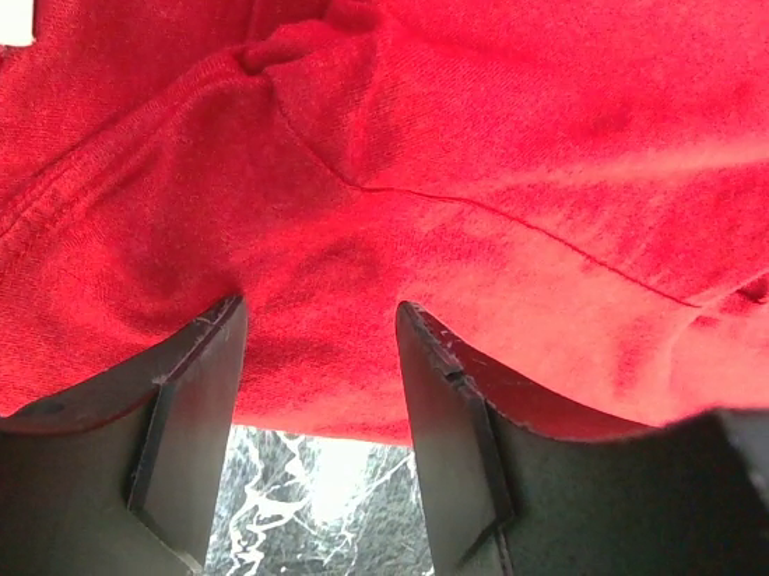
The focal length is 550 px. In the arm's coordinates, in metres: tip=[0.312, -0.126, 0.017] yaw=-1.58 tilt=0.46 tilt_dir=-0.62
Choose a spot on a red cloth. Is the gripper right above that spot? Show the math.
Red cloth: at (487, 113)
Going straight down, the gripper lands at: (316, 316)
Gap right in the picture ≈ 0.036 m
Gap up in the picture ≈ 0.056 m
Picture right, in the arm's axes = (cos(yaw), sin(yaw)) = (cos(-1.58), sin(-1.58)) = (-0.009, -1.000)
Picture up, in the arm's axes = (-sin(yaw), cos(yaw)) = (1.000, -0.009)
Move = gap right × picture right + gap up × picture up = 0.036 × (-0.009, -1.000) + 0.056 × (1.000, -0.009) = (0.056, -0.037) m
New position = tip + move = (0.312, -0.126) + (0.056, -0.037) = (0.368, -0.163) m
Length of the move = √(0.056² + (-0.037)²) = 0.067 m
Lined up (within 0.02 m)? 0.067 ≥ 0.02, so no
